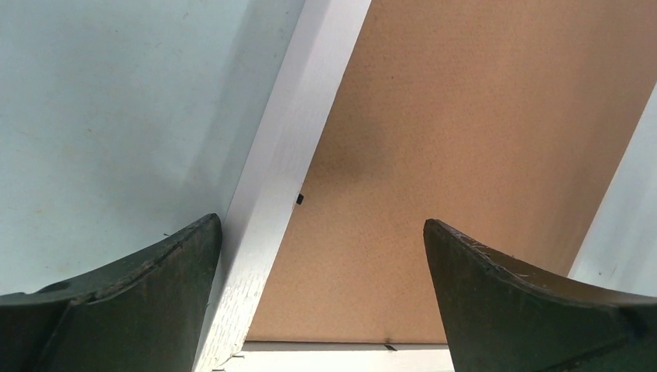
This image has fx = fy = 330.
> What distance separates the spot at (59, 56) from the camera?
0.111m
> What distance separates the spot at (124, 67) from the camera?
0.120m
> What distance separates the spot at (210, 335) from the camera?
0.144m
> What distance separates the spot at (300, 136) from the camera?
0.147m
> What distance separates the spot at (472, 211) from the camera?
0.253m
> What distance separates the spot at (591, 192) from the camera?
0.352m
